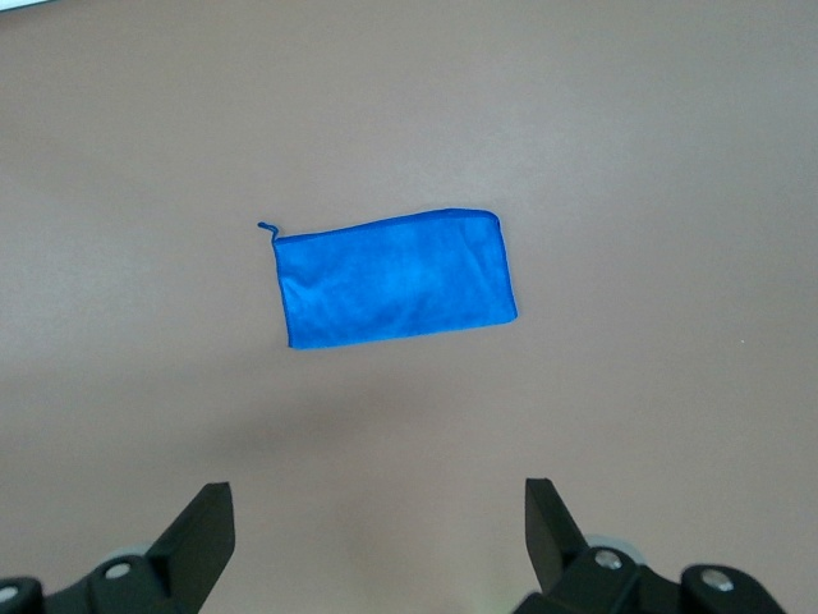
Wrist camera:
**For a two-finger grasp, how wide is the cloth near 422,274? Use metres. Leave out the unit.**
0.150

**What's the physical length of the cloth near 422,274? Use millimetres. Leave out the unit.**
290

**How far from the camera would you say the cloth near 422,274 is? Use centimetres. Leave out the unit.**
63.1

